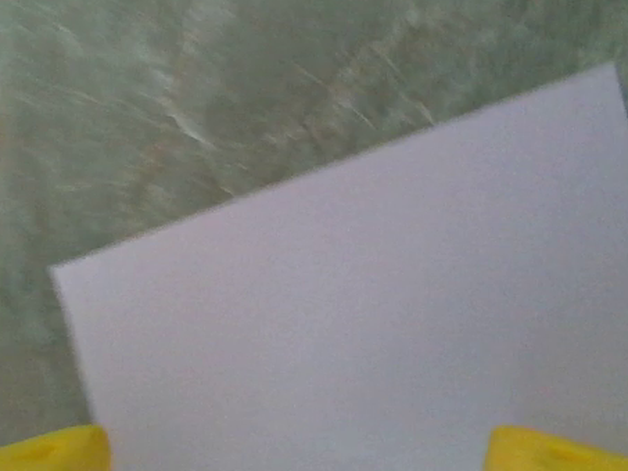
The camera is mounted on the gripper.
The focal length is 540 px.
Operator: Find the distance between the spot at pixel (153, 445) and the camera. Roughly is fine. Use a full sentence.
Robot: As far as I can tell, the spot at pixel (153, 445) is 183 millimeters from the camera.
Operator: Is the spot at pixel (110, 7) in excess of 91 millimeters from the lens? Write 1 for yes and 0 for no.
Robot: 1
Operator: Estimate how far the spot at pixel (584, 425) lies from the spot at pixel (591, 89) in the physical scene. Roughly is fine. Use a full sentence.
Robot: The distance separating the spot at pixel (591, 89) and the spot at pixel (584, 425) is roughly 57 millimeters.
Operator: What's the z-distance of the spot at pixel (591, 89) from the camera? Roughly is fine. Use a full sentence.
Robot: From where the picture was taken, the spot at pixel (591, 89) is about 87 millimeters away.
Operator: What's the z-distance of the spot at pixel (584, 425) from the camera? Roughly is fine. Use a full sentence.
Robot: The z-distance from the camera to the spot at pixel (584, 425) is 95 millimeters.
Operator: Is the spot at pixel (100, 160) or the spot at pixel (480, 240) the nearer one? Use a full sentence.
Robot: Of the spot at pixel (100, 160) and the spot at pixel (480, 240), the lower depth value goes to the spot at pixel (480, 240).
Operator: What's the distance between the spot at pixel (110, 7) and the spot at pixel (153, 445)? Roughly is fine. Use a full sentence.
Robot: The Euclidean distance from the spot at pixel (110, 7) to the spot at pixel (153, 445) measures 142 millimeters.
